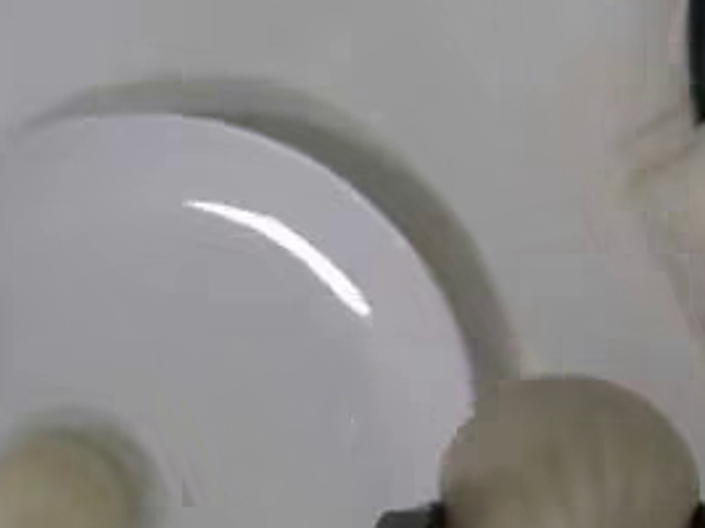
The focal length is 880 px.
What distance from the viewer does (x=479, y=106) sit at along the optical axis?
1.488ft

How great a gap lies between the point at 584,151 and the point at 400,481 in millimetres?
201

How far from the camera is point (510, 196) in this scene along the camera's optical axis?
45.6 centimetres

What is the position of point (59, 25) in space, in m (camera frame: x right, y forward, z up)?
(-0.138, 0.471, 0.115)

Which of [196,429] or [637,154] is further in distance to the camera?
[196,429]

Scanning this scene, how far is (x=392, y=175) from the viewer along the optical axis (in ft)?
1.515

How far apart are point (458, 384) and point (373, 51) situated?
0.569 ft

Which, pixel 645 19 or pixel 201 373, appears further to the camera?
pixel 201 373

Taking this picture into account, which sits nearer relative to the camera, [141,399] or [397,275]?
[397,275]

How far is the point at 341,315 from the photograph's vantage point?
1.516 ft

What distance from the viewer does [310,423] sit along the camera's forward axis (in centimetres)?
47.4

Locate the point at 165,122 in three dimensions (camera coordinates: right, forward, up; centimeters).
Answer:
(-8.5, 44.3, 6.6)

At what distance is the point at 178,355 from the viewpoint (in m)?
0.478

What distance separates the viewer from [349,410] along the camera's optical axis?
470 millimetres

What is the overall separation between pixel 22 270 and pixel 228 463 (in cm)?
14.1

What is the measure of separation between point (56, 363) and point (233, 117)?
0.511 feet

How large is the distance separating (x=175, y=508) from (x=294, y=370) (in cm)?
10.0

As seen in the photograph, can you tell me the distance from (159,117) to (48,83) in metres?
0.069

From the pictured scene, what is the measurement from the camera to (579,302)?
458 millimetres

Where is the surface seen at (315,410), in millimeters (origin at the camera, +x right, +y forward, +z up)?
(-18, 473, -78)

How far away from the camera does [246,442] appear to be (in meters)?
0.480
